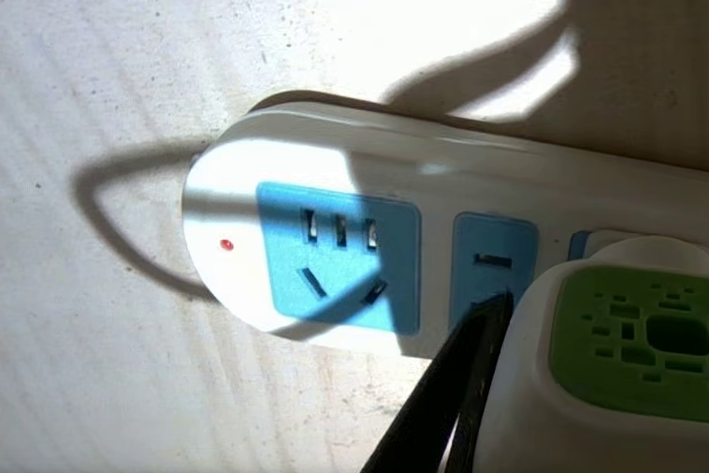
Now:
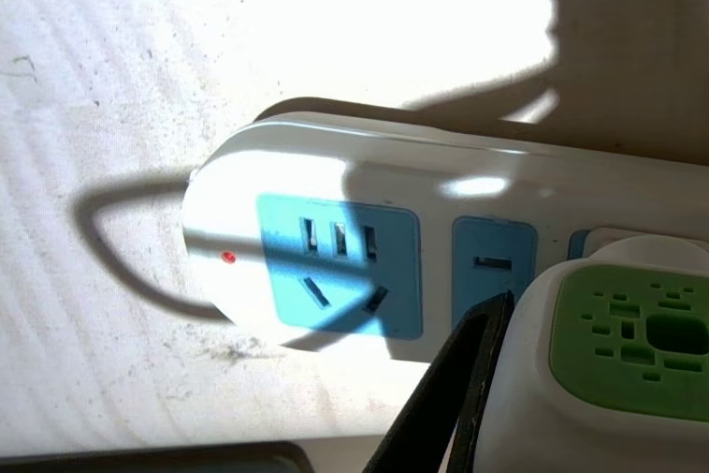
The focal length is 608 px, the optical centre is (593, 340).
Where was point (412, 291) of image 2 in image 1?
moved
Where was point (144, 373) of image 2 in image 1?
[318, 423]
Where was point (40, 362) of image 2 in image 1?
[228, 408]
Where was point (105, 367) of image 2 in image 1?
[284, 416]
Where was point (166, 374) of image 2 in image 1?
[339, 426]
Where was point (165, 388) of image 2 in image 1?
[334, 437]
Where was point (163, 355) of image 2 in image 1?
[339, 410]
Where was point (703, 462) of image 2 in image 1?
on the gripper
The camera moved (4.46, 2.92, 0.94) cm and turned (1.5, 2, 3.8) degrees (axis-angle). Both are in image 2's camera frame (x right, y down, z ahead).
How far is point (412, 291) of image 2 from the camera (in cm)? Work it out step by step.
In image 1: it moved, so can't triangulate
Estimated depth ≈ 13.5 cm
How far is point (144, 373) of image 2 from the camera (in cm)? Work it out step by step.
In image 1: (318, 423)
Lens distortion: too large to triangulate
Estimated depth ≈ 18.8 cm
